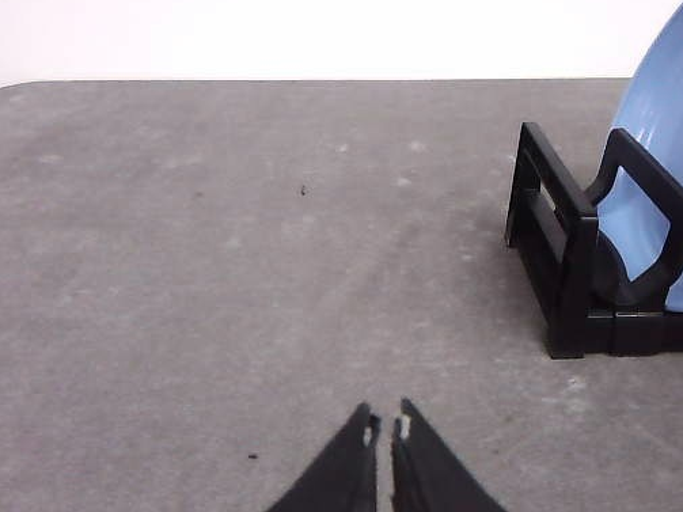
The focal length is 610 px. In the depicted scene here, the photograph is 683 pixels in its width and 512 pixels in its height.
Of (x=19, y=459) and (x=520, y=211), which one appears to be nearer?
(x=19, y=459)

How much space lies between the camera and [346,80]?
2.322ft

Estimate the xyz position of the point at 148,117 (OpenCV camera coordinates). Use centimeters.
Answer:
(-18.4, -13.3, 61.4)

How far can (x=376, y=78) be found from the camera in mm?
710

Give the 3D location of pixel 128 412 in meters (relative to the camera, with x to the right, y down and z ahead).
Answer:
(-0.095, 0.070, 0.282)

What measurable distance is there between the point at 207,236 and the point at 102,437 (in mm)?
170

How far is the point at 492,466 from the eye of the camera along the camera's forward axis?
246 mm

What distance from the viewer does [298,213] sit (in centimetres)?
43.9

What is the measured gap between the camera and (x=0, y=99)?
0.671 meters

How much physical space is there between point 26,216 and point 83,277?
103 millimetres

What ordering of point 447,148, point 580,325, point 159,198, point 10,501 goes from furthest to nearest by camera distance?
point 447,148
point 159,198
point 580,325
point 10,501

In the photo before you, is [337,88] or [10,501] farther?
[337,88]

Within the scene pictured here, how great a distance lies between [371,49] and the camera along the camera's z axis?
693 mm

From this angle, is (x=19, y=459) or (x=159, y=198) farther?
(x=159, y=198)

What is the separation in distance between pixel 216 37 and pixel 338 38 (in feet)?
0.436

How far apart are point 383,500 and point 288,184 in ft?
1.260

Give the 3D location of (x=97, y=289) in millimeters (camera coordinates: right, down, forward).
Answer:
(-139, 20, 365)

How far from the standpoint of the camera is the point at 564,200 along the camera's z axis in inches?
11.24

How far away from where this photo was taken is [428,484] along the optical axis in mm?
89

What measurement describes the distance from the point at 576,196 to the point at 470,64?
462mm

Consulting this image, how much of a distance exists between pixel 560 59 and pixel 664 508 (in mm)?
578

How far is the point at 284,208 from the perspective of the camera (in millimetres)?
445

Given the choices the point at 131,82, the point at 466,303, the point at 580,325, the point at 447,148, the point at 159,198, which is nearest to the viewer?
the point at 580,325
